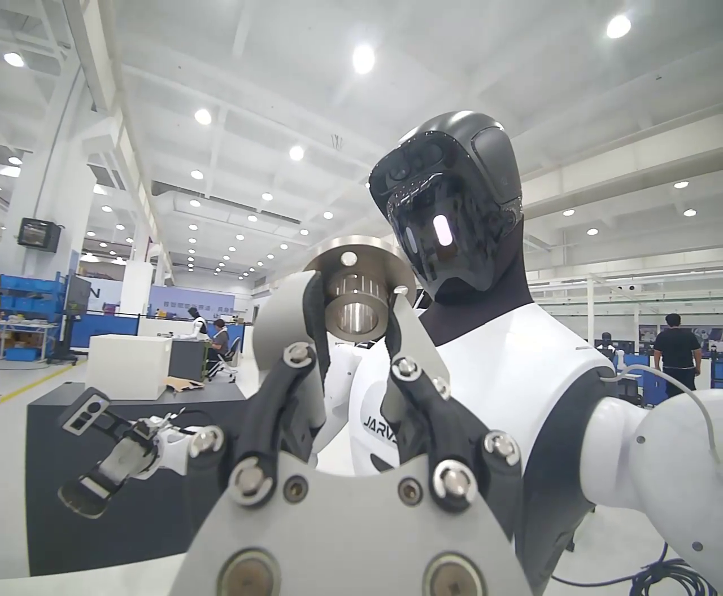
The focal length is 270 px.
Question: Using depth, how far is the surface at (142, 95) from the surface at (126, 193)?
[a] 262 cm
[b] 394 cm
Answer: a

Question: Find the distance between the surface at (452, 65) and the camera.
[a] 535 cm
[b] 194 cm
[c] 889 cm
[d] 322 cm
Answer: d

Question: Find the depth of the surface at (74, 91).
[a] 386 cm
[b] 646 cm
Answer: a

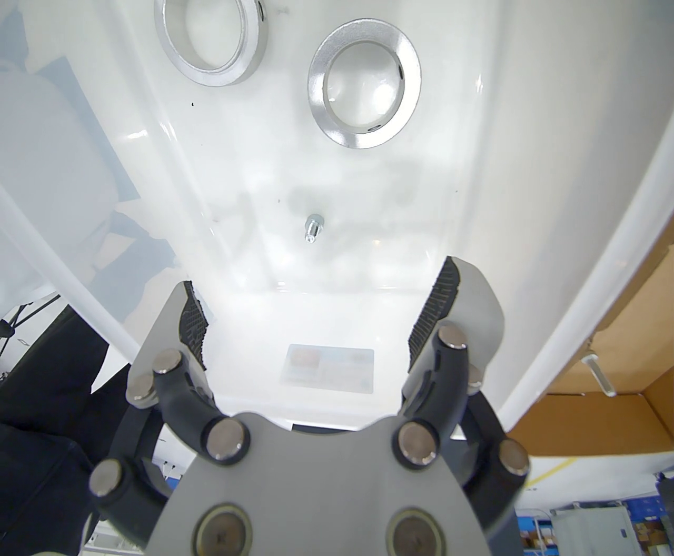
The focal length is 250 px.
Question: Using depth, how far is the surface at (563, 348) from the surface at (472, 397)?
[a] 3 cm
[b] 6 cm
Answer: a

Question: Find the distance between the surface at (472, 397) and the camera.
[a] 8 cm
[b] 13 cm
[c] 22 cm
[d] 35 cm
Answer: a

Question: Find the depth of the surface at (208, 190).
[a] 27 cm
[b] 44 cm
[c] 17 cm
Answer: c

